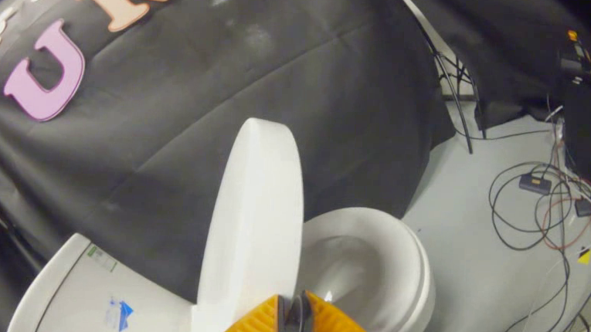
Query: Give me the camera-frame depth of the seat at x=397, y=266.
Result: 11 in
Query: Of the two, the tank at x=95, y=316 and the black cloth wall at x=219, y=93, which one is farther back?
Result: the black cloth wall
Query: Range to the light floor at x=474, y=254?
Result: 21 in
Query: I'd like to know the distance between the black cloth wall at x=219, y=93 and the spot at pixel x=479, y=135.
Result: 43 in
